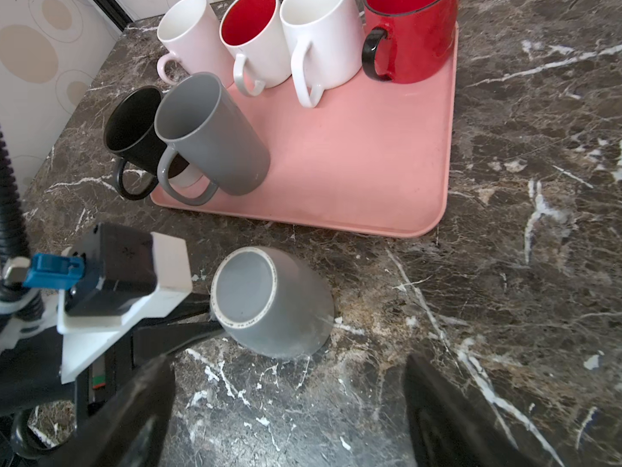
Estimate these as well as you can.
[request] How far off is the handle @ (169, 154) from whoever took this picture?
[reply] 284 mm
[request] How wide must the gripper open to fit around the grey mug @ (206, 131)?
[reply] 105 mm
[request] distance camera the grey mug @ (206, 131)
[reply] 268 mm
[request] distance the pink tray @ (358, 174) and the handle @ (169, 154)
[reply] 195 mm
